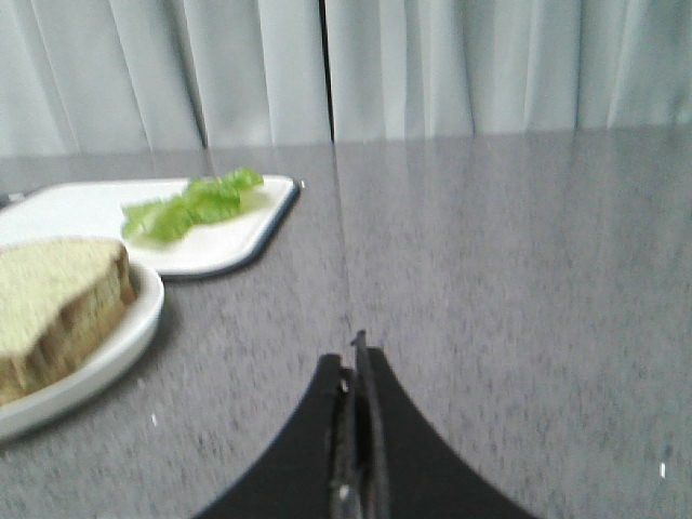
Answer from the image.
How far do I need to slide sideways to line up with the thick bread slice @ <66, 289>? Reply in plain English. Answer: 16.4 cm to the left to line up with the thick bread slice @ <66, 289>.
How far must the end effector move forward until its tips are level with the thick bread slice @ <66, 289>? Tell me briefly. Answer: 18.2 cm.
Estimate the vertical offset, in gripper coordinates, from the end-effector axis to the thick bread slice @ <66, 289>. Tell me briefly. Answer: Move the gripper 6.1 cm down.
